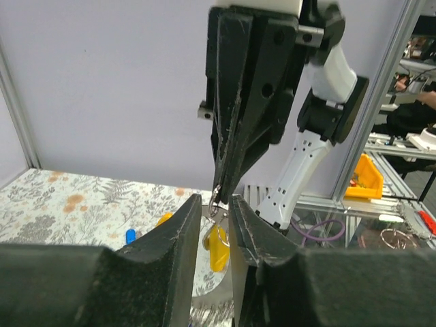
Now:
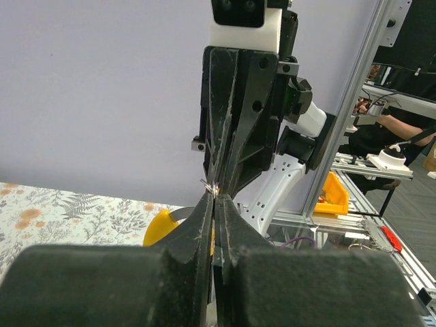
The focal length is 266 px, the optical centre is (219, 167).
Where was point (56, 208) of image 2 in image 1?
[96, 194]
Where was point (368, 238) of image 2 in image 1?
[403, 222]
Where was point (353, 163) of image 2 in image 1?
[390, 144]
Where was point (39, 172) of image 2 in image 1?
[80, 161]
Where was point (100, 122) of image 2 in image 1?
[132, 112]
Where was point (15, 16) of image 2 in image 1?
[52, 17]
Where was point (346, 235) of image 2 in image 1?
[379, 219]
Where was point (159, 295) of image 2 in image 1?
on the gripper
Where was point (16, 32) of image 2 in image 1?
[53, 31]
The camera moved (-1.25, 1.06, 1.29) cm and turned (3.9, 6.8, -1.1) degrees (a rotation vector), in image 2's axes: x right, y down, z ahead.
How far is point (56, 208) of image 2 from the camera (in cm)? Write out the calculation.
Match in image 1: (96, 194)
Lens distortion: small
Without the rotation = (96, 194) rotated by (-3.9, -6.8, 1.1) degrees = (53, 212)
Shift in y = 212 - 208 = 4 px, too small to triangulate
Depth: about 71.5 cm
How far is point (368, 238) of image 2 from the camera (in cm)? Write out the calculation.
Match in image 1: (403, 222)
Lens distortion: small
Without the rotation = (403, 222) rotated by (-3.9, -6.8, 1.1) degrees = (361, 240)
Shift in x = 361 - 368 = -7 px, too small to triangulate
Depth: about 81.4 cm
